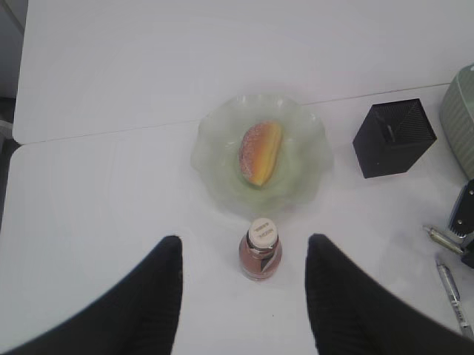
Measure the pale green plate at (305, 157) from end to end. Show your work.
True size ≈ 21.3 cm
Edges: (208, 189), (319, 119)
Apparent size = √((319 − 208)² + (189 − 119)²) = 131 px
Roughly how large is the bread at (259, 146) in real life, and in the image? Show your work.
True size ≈ 10.5 cm
Edges: (251, 182), (266, 121)
Apparent size = √((266 − 251)² + (182 − 121)²) = 63 px
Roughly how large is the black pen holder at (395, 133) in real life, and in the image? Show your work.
True size ≈ 12.6 cm
Edges: (353, 144), (434, 131)
Apparent size = √((434 − 353)² + (144 − 131)²) = 82 px
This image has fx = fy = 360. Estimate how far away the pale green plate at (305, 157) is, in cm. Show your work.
Depth = focal length × true size / apparent size = 360 × 21.3 / 131 = 58.5 cm
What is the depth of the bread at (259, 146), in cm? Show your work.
Depth = focal length × true size / apparent size = 360 × 10.5 / 63 = 60.0 cm
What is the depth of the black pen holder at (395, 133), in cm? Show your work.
Depth = focal length × true size / apparent size = 360 × 12.6 / 82 = 55.3 cm
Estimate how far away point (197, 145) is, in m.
0.576
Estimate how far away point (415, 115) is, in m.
0.536
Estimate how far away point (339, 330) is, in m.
0.087
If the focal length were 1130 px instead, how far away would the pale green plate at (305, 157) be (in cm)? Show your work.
Depth = focal length × true size / apparent size = 1130 × 21.3 / 131 = 183.7 cm
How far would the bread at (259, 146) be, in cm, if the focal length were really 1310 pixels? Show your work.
Depth = focal length × true size / apparent size = 1310 × 10.5 / 63 = 218.3 cm
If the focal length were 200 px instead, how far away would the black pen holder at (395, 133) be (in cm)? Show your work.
Depth = focal length × true size / apparent size = 200 × 12.6 / 82 = 30.7 cm
